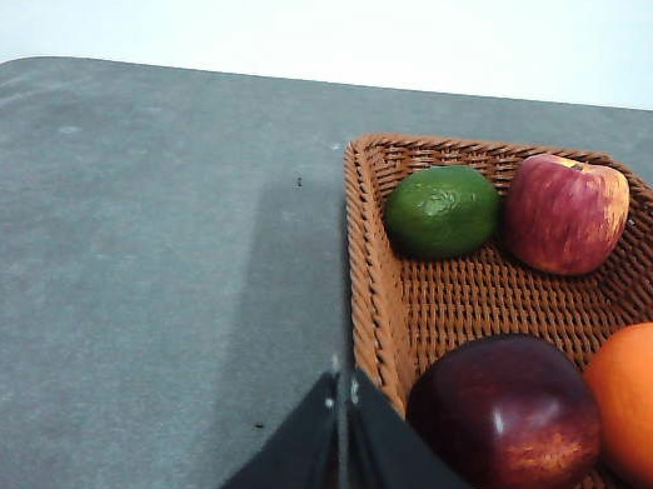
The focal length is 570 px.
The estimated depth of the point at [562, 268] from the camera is 0.337 meters.
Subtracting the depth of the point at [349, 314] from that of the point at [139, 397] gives -0.061 meters.
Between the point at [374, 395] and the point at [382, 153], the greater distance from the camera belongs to the point at [382, 153].
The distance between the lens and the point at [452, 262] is 0.363 meters.
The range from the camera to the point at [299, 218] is 0.423 meters.
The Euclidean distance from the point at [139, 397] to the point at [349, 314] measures 0.121 meters.
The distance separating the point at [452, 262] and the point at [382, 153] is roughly 0.092 meters.
